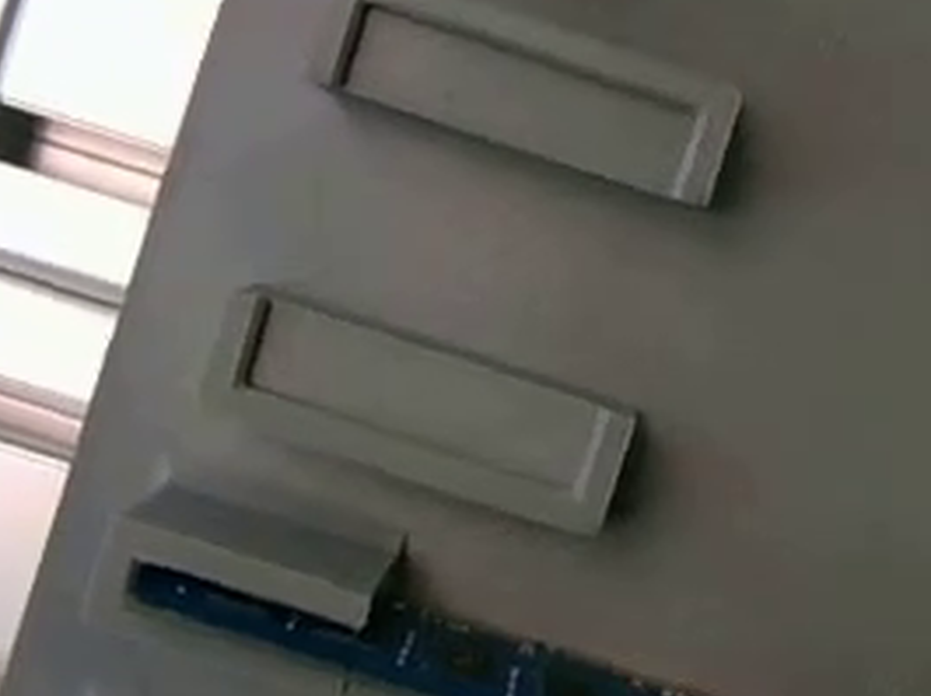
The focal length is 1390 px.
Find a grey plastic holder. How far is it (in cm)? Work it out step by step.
Pixel: (327, 382)
Opposite edges: (222, 346), (618, 478)
Apparent size = √((618 − 222)² + (478 − 346)²) = 417 px
True size ≈ 5.6 cm
Depth = focal length × true size ÷ apparent size = 1390 × 5.6 ÷ 417 = 18.7 cm
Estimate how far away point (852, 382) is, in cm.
20.1
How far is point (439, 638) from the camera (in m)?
0.190
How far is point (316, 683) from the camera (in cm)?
20.0
